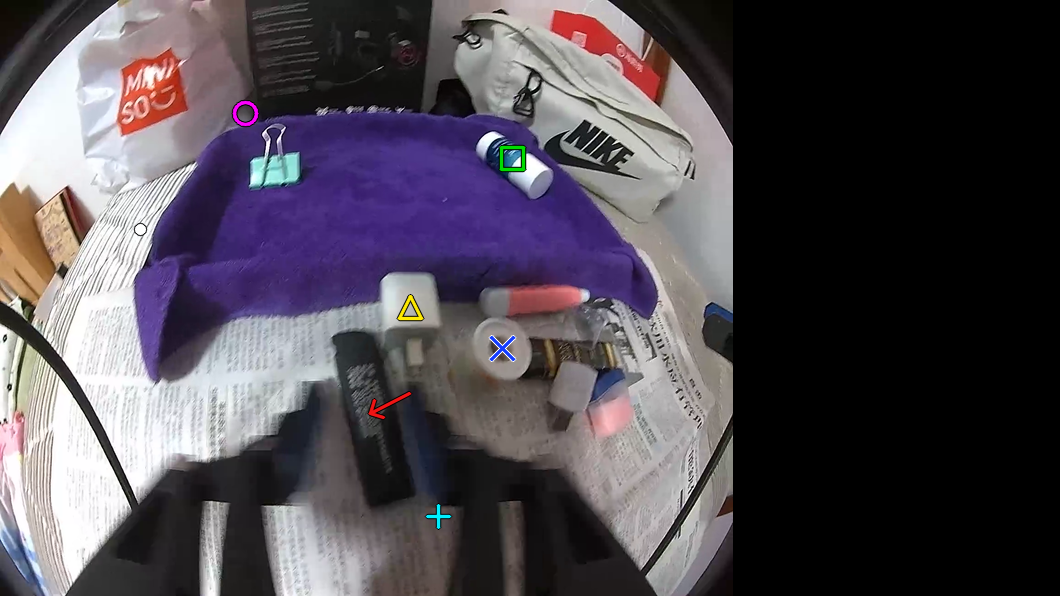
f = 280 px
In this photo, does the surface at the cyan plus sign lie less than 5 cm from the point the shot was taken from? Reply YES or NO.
NO

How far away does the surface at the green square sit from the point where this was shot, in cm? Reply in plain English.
19.7 cm.

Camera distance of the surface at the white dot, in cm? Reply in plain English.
I'd estimate 19.7 cm.

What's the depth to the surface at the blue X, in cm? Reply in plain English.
The depth is 11.0 cm.

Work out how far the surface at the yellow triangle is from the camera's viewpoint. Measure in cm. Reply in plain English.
It's about 12.1 cm away.

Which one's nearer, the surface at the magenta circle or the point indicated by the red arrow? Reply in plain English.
The point indicated by the red arrow is nearer.

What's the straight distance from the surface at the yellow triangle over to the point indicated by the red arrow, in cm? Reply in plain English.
Around 4.8 cm.

